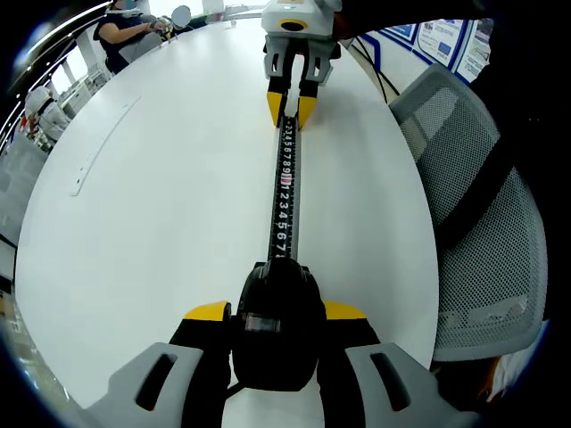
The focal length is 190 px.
The camera sees the black tape measure case near x=277, y=343 at a depth of 0.072 m.
In the real scene, the black tape measure case near x=277, y=343 and the surface at x=282, y=146 are separated by 0.204 m, point to point.
The surface at x=351, y=167 sits 0.220 m from the camera.
